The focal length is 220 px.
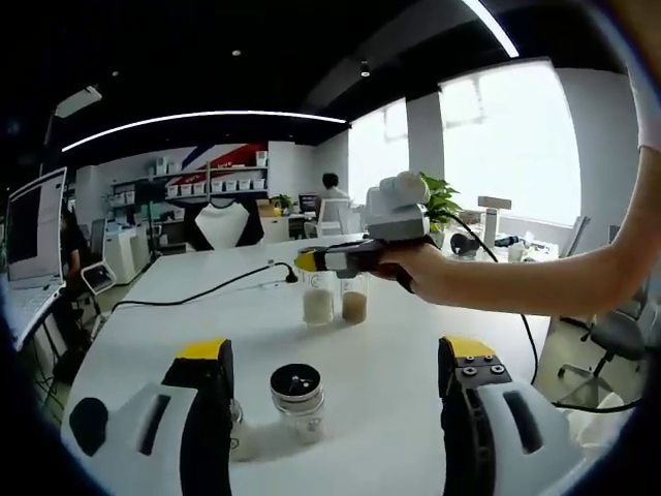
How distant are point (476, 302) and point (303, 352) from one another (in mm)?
254

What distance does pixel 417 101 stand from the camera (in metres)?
2.435

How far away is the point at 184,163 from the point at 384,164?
4.414 metres

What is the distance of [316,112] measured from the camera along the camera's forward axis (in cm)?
363.0

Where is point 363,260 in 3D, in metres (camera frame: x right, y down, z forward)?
(0.029, 0.017, 0.245)

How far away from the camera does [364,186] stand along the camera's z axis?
3.907 m

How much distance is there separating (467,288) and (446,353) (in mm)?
122

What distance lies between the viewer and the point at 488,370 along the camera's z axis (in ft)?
0.214

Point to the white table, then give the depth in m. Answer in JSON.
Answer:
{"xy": [382, 351], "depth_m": 0.305}

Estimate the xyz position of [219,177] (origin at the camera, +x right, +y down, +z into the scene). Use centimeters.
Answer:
(-268.6, -155.6, 424.4)

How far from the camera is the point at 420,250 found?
0.219 metres

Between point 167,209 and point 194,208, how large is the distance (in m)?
4.112

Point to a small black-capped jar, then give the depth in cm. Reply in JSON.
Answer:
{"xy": [295, 398], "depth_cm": 13.3}

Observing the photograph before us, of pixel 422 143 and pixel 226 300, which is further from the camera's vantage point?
pixel 422 143

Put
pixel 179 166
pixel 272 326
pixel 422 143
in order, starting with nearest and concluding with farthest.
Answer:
pixel 272 326
pixel 422 143
pixel 179 166

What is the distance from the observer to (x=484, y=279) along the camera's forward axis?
0.179 m

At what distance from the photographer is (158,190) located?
2544 mm

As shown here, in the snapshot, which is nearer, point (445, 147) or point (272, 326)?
point (272, 326)

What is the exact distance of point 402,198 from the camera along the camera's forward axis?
0.218m
